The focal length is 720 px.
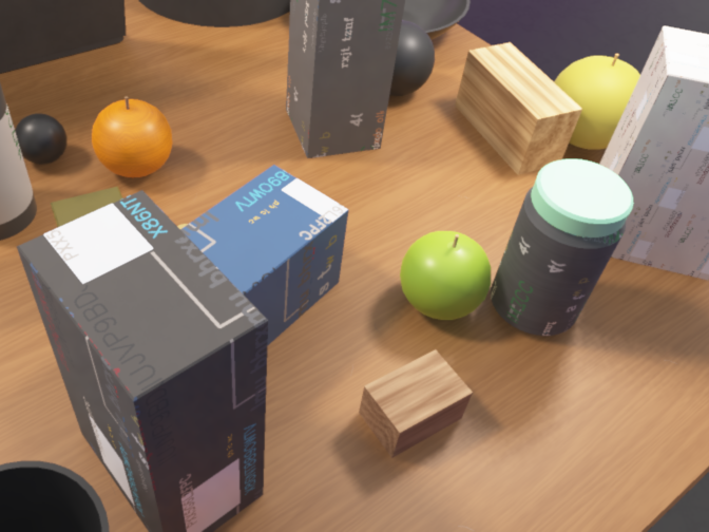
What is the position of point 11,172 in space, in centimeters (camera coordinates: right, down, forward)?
(-23.6, -6.4, 48.2)

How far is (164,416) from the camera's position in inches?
10.82

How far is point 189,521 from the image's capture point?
1.162 feet

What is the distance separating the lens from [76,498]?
31.6 centimetres

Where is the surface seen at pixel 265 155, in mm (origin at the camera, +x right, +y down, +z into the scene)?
(-75, -93, 602)

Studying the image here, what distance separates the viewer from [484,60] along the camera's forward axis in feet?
2.058

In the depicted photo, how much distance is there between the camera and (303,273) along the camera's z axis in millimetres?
456

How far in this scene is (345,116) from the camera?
584 mm

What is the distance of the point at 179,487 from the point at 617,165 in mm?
369

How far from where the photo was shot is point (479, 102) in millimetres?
641

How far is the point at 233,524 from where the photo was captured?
389 millimetres

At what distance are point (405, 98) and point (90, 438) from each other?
1.404 ft

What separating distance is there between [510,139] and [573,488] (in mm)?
301

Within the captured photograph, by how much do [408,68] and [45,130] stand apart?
1.008ft

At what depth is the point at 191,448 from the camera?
307 mm

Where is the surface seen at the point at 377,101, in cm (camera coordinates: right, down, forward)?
(1.8, -13.3, 58.3)

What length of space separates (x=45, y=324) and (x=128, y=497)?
0.113 metres
